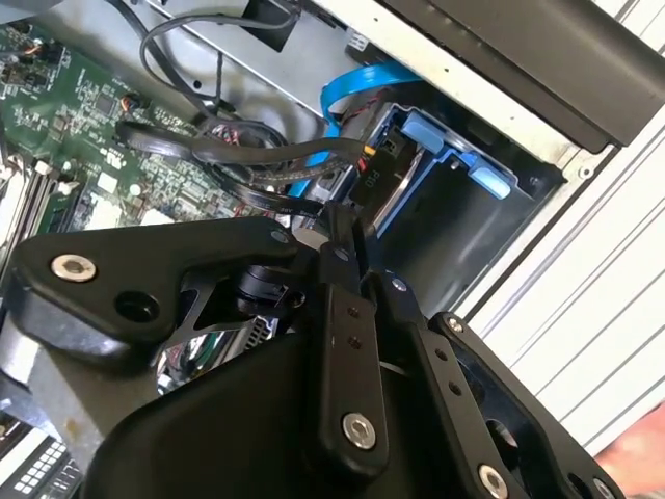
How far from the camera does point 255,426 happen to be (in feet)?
0.218

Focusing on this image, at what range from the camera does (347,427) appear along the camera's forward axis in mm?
65

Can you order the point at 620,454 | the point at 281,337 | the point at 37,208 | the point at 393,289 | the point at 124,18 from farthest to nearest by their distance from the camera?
the point at 620,454
the point at 37,208
the point at 124,18
the point at 393,289
the point at 281,337

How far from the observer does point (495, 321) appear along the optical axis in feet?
1.142

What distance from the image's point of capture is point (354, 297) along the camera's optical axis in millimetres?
101

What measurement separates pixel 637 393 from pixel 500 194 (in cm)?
32.5

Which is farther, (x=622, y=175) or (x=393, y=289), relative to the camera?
(x=622, y=175)

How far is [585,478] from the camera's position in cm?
8.0

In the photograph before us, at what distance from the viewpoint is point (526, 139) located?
143 millimetres

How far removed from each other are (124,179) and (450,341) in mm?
289

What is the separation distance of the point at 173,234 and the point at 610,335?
37.4 cm

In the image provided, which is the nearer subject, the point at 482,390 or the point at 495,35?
the point at 482,390

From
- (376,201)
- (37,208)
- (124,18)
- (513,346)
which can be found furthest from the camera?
(513,346)

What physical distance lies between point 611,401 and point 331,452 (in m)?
0.409

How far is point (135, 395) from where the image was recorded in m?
0.068

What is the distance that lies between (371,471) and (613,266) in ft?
1.109

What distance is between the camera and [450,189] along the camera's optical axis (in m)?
0.265

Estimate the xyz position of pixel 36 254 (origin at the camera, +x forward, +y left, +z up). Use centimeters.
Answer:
(7.0, 5.1, -0.1)

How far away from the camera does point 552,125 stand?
0.141m

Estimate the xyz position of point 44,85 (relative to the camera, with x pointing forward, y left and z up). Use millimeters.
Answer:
(296, 209, 118)

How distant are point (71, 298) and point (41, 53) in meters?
0.311

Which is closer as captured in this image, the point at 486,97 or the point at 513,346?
the point at 486,97

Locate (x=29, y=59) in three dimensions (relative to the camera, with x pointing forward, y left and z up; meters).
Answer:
(0.288, 0.213, 0.133)
